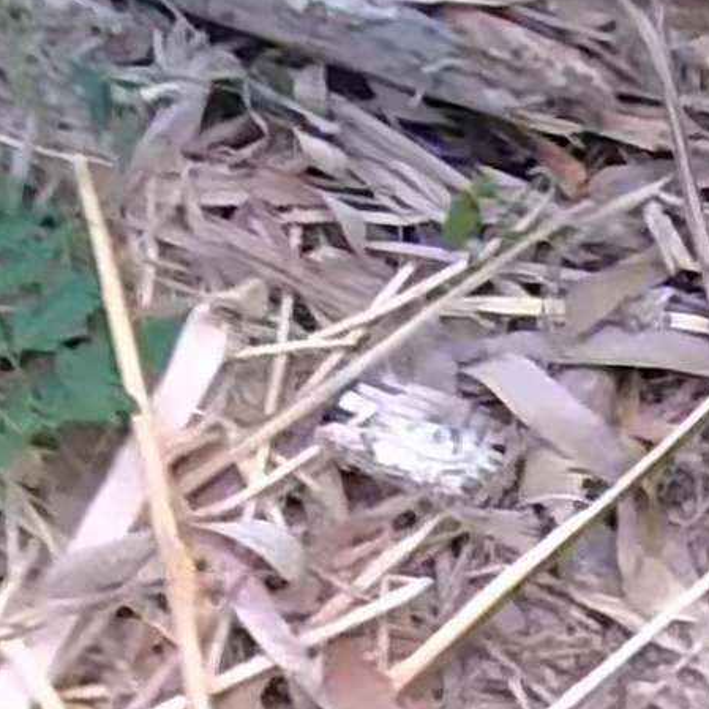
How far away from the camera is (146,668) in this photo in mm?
559

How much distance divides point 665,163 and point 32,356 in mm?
341

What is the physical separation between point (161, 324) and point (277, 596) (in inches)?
6.05

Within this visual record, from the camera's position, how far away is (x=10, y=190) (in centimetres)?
63.9

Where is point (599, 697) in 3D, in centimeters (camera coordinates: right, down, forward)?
(11.0, 15.4, 54.1)

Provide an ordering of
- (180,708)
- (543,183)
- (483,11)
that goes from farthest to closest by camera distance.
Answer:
1. (483,11)
2. (543,183)
3. (180,708)

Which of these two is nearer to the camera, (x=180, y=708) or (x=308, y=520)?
(x=180, y=708)

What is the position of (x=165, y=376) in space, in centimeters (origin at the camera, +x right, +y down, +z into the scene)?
(-9.6, 1.1, 59.9)

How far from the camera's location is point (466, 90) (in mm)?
609

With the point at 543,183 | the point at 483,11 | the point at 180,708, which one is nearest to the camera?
the point at 180,708

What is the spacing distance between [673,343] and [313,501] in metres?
0.19

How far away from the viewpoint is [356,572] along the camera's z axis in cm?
57.7

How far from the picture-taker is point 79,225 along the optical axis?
24.90 inches

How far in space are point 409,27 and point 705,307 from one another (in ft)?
0.71

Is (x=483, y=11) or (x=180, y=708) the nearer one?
(x=180, y=708)

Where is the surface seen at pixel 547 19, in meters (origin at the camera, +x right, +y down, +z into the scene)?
(0.108, -0.188, 0.654)

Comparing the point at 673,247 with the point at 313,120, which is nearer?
the point at 673,247

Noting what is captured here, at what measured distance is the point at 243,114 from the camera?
2.197 ft

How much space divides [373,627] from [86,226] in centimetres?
25.9

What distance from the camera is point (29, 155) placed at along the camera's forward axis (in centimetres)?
64.6

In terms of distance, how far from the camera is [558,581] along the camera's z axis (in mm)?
571

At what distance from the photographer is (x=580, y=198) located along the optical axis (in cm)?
61.2

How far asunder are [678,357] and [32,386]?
0.32 m
